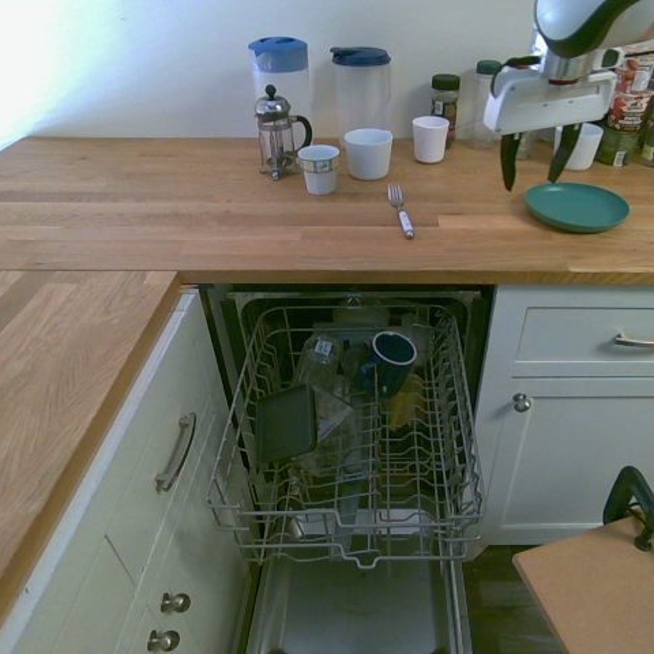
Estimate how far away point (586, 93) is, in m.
0.772
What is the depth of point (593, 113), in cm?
79.8
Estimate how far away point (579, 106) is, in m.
0.781
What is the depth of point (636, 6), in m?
0.570
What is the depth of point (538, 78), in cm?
72.6
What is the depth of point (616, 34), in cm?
58.6
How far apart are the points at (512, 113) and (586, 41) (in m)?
0.174
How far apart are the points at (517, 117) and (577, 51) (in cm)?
16.4
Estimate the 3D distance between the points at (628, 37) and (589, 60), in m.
0.108
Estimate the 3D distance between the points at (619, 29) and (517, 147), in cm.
22.7
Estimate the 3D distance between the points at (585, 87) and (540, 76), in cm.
8.6
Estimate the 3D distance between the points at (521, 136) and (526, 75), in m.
0.088
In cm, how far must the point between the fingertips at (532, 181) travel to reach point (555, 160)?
4.9
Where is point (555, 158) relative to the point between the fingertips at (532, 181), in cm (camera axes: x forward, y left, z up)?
-0.5, -3.5, 3.5
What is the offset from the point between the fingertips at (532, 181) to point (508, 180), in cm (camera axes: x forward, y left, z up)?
-2.8, 4.4, -0.5
